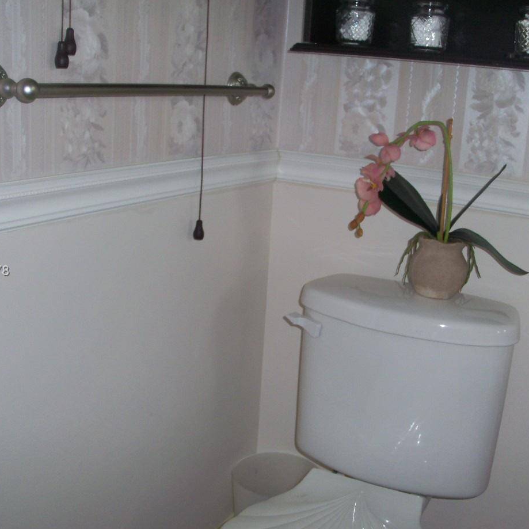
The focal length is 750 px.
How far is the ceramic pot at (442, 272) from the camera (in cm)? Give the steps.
Opposite edges: (406, 270), (469, 270)
True span ≈ 12.4 cm
Span in the image = 469 − 406 = 63 px
Depth = focal length × true span / span in the image = 750 × 12.4 / 63 = 147.6 cm
